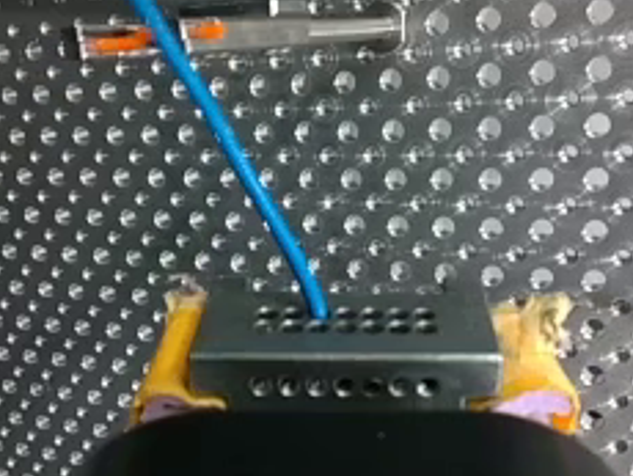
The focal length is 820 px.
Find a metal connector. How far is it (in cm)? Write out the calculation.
Pixel: (339, 334)
Endpoints: (191, 348), (496, 348)
Apparent span = 496 - 191 = 305 px
True span ~ 4.3 cm
Distance from the camera = focal length * true span / apparent span = 820 * 4.3 / 305 = 11.6 cm
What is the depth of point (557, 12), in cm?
30.1
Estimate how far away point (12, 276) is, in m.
0.448
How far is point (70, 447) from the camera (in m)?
0.471
